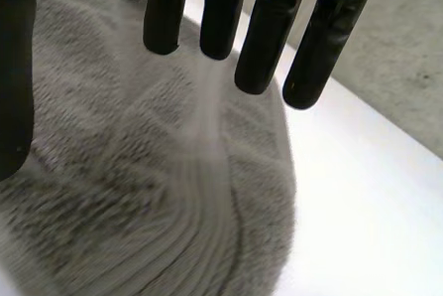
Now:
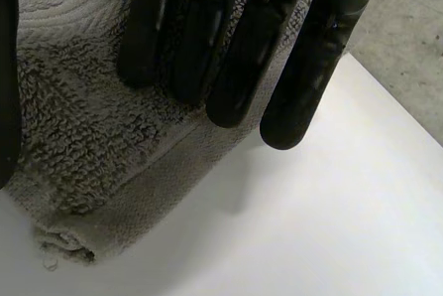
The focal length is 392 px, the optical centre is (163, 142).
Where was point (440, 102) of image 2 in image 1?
[431, 123]
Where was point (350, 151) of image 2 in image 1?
[370, 176]
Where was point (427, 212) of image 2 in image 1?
[434, 212]
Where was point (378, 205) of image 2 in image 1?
[397, 213]
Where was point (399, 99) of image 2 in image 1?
[399, 124]
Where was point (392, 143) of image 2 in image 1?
[399, 163]
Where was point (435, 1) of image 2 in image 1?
[411, 48]
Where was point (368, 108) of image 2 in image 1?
[376, 139]
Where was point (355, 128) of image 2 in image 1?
[369, 157]
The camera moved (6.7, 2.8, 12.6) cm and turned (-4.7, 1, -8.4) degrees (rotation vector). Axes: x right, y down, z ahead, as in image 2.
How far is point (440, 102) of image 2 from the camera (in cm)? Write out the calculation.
Same point in image 1: (431, 123)
Lens distortion: small
Corrected for the turn = (431, 123) rotated by (4.7, -1, 8.4) degrees = (424, 130)
Shift in y = 130 - 102 = 28 px
Pixels from centre = 130 - 142 = -12 px
Depth = (focal length × move down - pixels from centre × move ahead) / shift = (392 × 2.8 - (-12) × 12.6) / 28 = (1097.6 - (-151.2)) / 28 = 1248.8 / 28 = 44.6 cm
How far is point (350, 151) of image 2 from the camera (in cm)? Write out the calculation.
Same point in image 1: (370, 176)
Lens distortion: small
Corrected for the turn = (370, 176) rotated by (4.7, -1, 8.4) degrees = (355, 173)
Shift in y = 173 - 151 = 22 px
Pixels from centre = 173 - 142 = 31 px
Depth = (focal length × move down - pixels from centre × move ahead) / shift = (392 × 2.8 - 31 × 12.6) / 22 = (1097.6 - 390.6) / 22 = 707 / 22 = 32.1 cm
